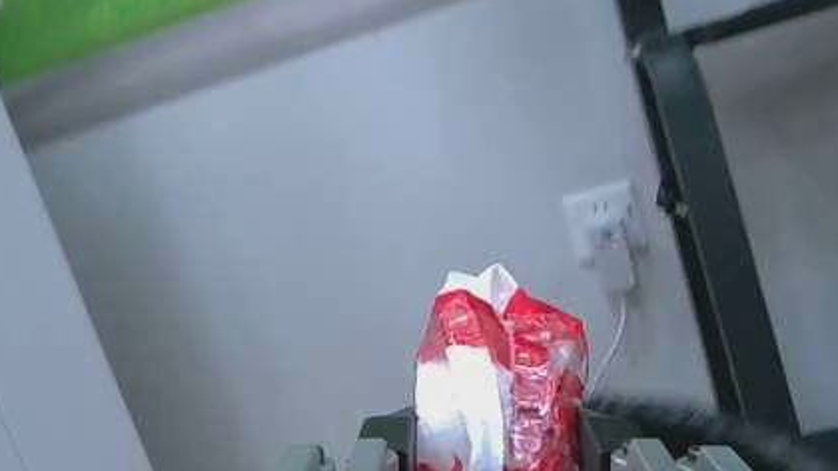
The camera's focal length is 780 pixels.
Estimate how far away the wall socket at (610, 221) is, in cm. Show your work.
True size: about 8.2 cm
Edges: (570, 232), (637, 214)
Apparent size = sqrt((637 - 570)^2 + (232 - 214)^2) = 69 px
Distance = focal length * true size / apparent size = 780 * 8.2 / 69 = 92.7 cm
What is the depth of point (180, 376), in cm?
107.5
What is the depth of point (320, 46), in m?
0.94
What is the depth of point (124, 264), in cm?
104.3
